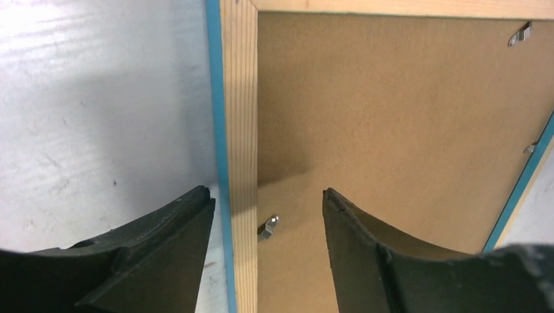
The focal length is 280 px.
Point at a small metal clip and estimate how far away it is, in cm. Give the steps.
Location: (522, 34)
Edges: (508, 46), (531, 27)
Size in pixels = √((531 − 508)² + (46 − 27)²) = 30 px
Actual size ≈ 1.9 cm
Distance from the camera = focal length × actual size / size in pixels = 280 × 1.9 / 30 = 17.7 cm
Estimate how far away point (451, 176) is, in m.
0.242
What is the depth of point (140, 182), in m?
0.134
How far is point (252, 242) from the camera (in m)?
0.166
